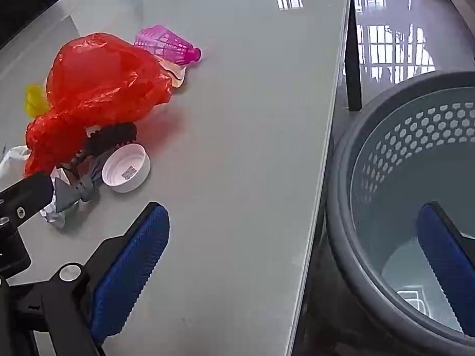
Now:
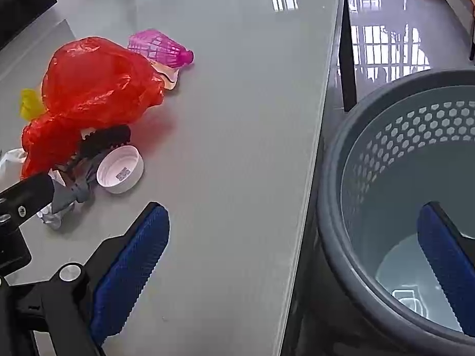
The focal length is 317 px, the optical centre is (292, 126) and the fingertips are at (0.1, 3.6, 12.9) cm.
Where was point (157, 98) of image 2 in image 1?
[165, 96]
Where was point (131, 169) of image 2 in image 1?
[138, 168]
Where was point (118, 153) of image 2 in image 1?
[124, 151]
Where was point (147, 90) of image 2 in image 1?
[155, 87]
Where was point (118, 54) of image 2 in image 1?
[125, 51]
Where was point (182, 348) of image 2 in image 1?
[187, 349]
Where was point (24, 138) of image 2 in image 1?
[28, 135]
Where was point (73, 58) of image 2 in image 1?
[80, 54]
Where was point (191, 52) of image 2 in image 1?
[198, 50]
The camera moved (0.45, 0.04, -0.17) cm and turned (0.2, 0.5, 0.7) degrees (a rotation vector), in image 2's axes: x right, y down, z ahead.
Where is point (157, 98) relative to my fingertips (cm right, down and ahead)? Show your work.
Match in image 1: (165, 96)
Lens distortion: small
Without the rotation = (165, 96) rotated by (-0.2, -0.5, -0.7) degrees = (161, 99)
Disparity in x = 161 - 157 = 4 px, too small to triangulate
Depth ~ 22.3 cm
Right of the camera ~ -10.2 cm
Down from the camera ~ -2.1 cm
Offset = (right, down, depth) - fingertips = (-10.2, -2.1, 22.3) - (0.1, 3.6, 12.9) = (-10.3, -5.7, 9.4) cm
Between the fingers? no
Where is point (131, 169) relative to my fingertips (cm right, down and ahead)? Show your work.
Match in image 1: (138, 168)
Lens distortion: too large to triangulate
Depth ~ 20.6 cm
Right of the camera ~ -11.6 cm
Down from the camera ~ 3.1 cm
Offset = (right, down, depth) - fingertips = (-11.6, 3.1, 20.6) - (0.1, 3.6, 12.9) = (-11.7, -0.5, 7.7) cm
Between the fingers? no
